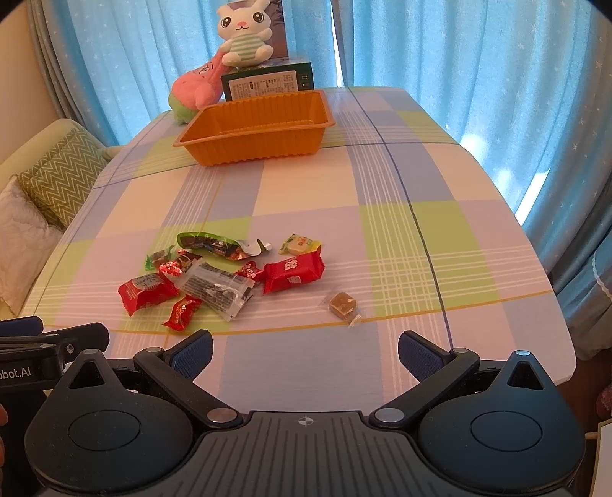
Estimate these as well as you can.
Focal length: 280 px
[request] So how far away from us is the point at column 215, row 263 in this picture (cm)?
[reply] The estimated depth of the point at column 215, row 263 from the camera is 33.9 cm.
[request] So how far away from us is the white bunny plush @ column 244, row 32 in this picture (cm)?
[reply] The estimated depth of the white bunny plush @ column 244, row 32 from the camera is 46.8 cm.
[request] So how far away from us is the point at column 293, row 65 in this picture (cm)?
[reply] The estimated depth of the point at column 293, row 65 from the camera is 51.1 cm.
[request] So how far away from us is the point at column 441, row 171 in this picture (cm)?
[reply] The estimated depth of the point at column 441, row 171 from the camera is 42.0 cm.
